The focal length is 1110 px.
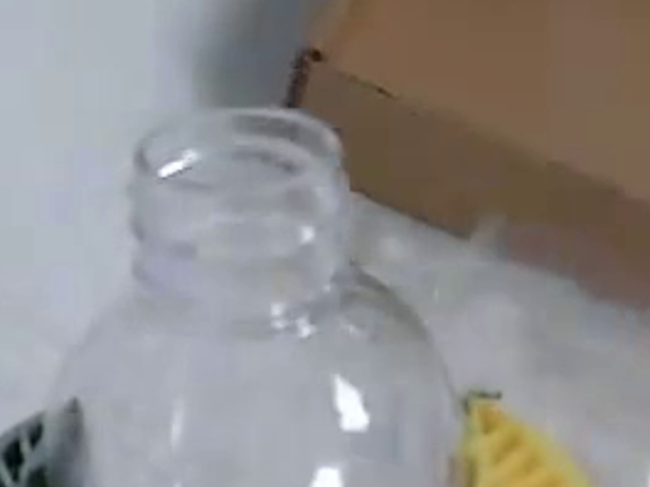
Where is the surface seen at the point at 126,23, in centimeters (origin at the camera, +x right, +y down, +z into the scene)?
(-5.9, -6.6, 32.9)

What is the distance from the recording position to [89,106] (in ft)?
1.030

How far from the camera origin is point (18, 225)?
0.966ft

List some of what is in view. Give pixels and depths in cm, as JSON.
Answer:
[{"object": "cardboard box", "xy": [636, 8], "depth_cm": 36.1}]

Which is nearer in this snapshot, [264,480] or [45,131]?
[264,480]

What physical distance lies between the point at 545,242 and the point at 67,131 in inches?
5.36

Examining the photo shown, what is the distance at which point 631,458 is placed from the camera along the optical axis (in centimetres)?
29.2

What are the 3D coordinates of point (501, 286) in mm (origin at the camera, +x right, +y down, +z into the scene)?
(47, 12, 310)

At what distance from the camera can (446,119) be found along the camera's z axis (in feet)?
0.932

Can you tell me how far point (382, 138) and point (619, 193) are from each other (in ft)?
0.198

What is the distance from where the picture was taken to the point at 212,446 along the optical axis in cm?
11.3

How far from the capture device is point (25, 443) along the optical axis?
0.118 m

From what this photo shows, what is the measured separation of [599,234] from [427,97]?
6.7 cm

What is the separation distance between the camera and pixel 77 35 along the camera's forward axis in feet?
1.064

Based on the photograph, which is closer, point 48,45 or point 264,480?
point 264,480

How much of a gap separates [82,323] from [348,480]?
18.3 cm

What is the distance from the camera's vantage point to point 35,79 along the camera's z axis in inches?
12.42
